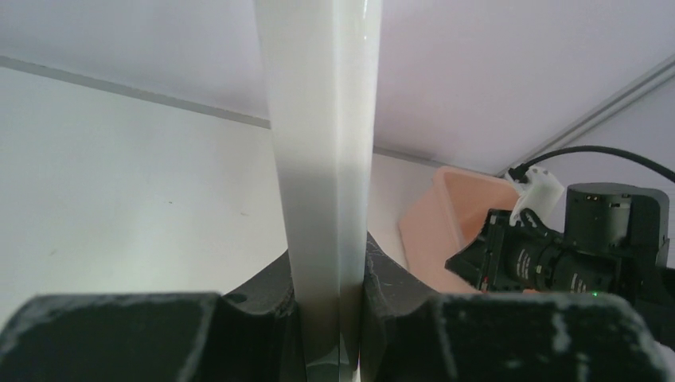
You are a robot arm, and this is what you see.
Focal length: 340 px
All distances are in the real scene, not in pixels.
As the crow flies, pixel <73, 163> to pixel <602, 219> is 58.5 cm.
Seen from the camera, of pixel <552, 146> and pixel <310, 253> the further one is pixel <552, 146>.
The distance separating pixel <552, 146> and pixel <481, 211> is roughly 31.6 cm.
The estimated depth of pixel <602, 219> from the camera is 29.1 cm.
